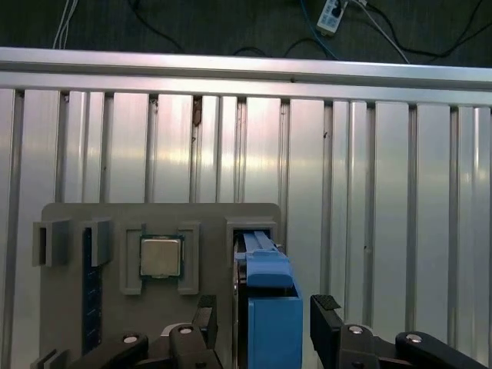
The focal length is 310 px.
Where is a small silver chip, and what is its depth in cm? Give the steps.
Pixel: (159, 251)
Edges: (160, 278), (161, 237)
Size in pixels = √((161 − 160)² + (278 − 237)²) = 41 px
Actual size ≈ 3.3 cm
Depth = focal length × actual size / size in pixels = 310 × 3.3 / 41 = 25.0 cm
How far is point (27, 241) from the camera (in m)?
0.27
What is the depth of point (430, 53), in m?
1.16
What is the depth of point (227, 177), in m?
0.27
